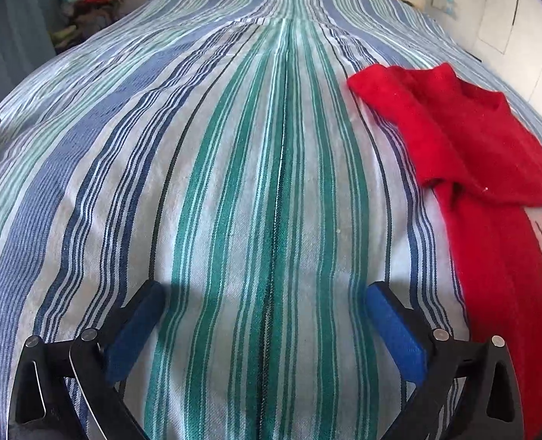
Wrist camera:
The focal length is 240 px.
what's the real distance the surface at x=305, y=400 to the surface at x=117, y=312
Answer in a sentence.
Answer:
A straight line from the surface at x=305, y=400 to the surface at x=117, y=312 would be 2.9 in long.
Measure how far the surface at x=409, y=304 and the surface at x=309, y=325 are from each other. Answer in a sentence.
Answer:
The actual distance between the surface at x=409, y=304 and the surface at x=309, y=325 is close to 1.8 in.
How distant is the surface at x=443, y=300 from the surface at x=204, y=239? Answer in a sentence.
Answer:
The straight-line distance between the surface at x=204, y=239 and the surface at x=443, y=300 is 4.4 in.
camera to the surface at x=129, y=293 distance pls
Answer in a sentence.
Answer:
The camera sees the surface at x=129, y=293 at a depth of 3.3 in.
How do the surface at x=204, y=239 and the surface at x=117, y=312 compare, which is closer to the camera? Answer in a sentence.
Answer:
In the depth comparison of the surface at x=204, y=239 and the surface at x=117, y=312, the closer one is the surface at x=117, y=312.
